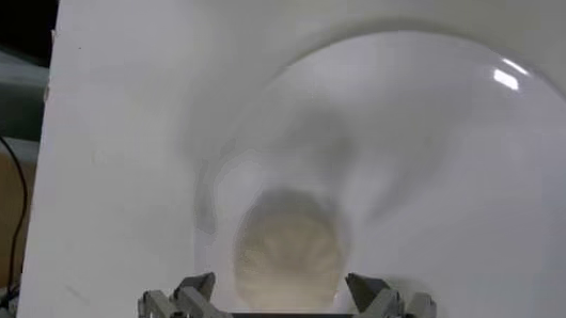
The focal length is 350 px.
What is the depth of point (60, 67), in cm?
28.3
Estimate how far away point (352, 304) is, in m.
0.279
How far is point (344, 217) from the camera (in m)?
0.277
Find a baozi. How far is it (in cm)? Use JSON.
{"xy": [286, 256], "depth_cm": 27.7}
